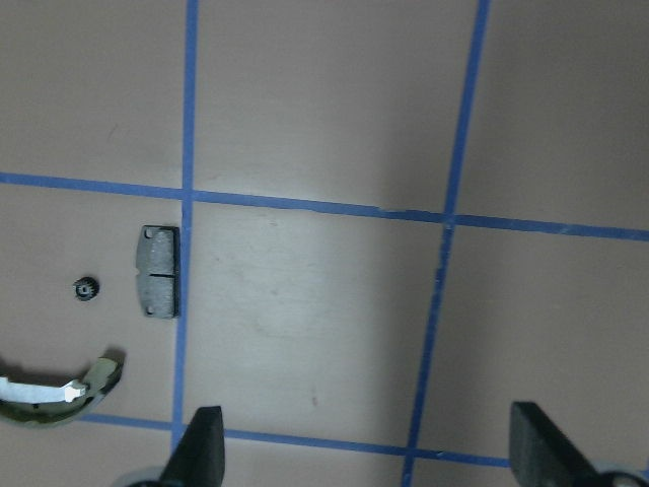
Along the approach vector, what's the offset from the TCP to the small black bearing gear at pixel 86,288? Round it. 28 centimeters
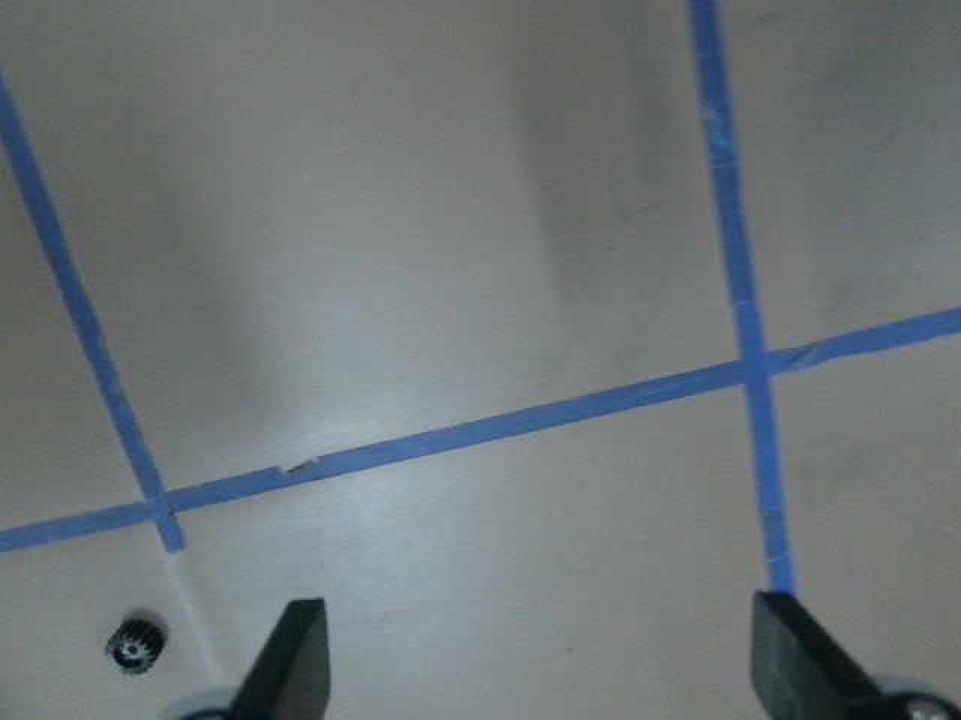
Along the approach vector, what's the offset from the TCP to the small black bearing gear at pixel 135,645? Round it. 14 centimeters
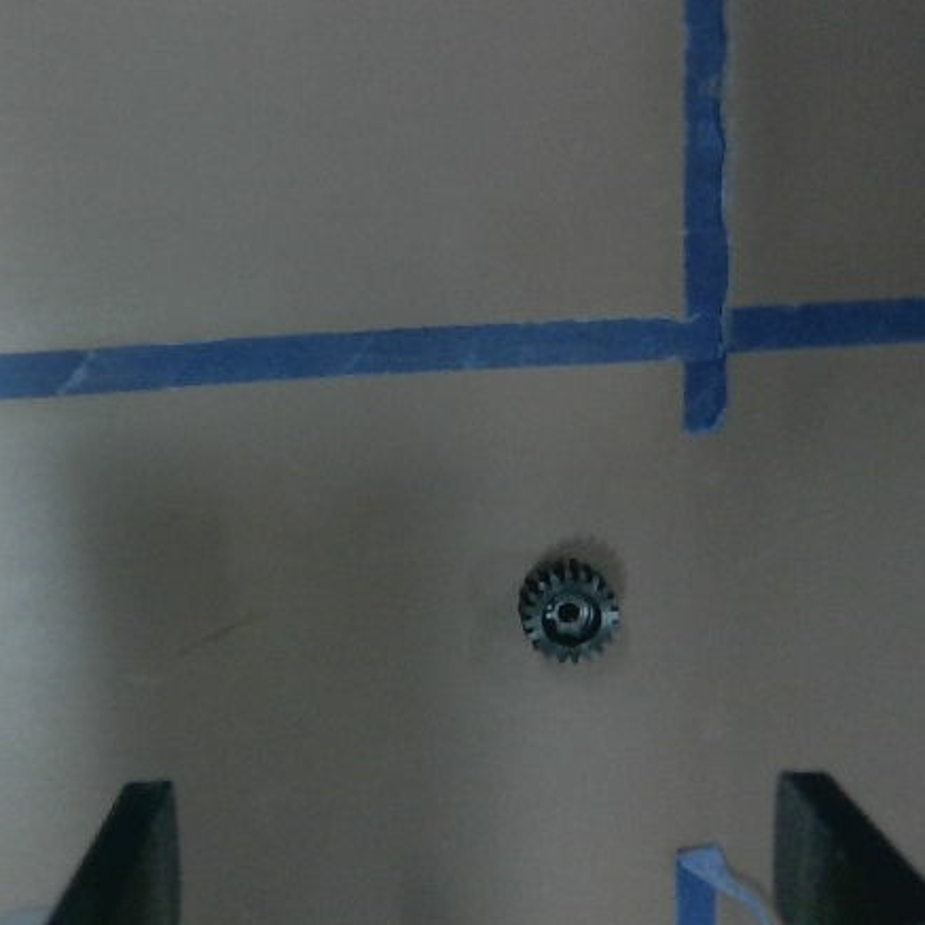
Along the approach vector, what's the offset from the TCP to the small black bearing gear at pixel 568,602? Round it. 7 centimeters
